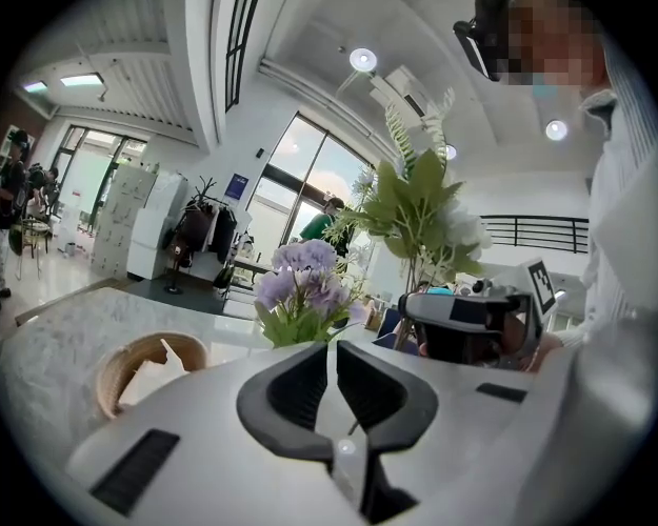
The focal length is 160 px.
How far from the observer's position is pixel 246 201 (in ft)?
9.390

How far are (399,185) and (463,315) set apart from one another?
0.453 feet

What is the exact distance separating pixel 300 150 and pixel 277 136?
0.706 meters

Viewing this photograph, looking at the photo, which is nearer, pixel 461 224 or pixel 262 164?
pixel 461 224

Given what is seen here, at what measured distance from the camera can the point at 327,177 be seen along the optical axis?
3919mm

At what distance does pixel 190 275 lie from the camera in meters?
2.421

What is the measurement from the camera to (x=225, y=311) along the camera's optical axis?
2059mm

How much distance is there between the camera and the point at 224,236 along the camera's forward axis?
2.457 metres

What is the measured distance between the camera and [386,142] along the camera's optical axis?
12.331ft

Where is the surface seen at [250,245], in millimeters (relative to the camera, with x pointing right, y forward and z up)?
(-1450, 2739, 320)

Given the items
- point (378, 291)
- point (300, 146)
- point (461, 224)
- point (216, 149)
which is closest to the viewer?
point (461, 224)

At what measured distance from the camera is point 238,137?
2.492 metres

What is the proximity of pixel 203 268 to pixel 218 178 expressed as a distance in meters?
1.734

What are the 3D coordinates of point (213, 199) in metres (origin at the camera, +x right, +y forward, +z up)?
(-2.065, 2.363, 1.139)

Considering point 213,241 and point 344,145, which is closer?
point 213,241

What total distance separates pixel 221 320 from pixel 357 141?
5.109 m

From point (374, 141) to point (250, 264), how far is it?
4.628 metres

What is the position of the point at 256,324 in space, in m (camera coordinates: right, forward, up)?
(-0.299, 0.599, -0.254)

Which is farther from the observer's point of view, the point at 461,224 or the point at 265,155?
the point at 265,155

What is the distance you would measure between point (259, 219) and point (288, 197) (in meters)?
0.894

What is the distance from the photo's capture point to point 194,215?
5.789 ft

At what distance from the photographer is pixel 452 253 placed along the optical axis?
0.512ft

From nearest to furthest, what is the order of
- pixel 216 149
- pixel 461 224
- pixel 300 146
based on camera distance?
1. pixel 461 224
2. pixel 216 149
3. pixel 300 146
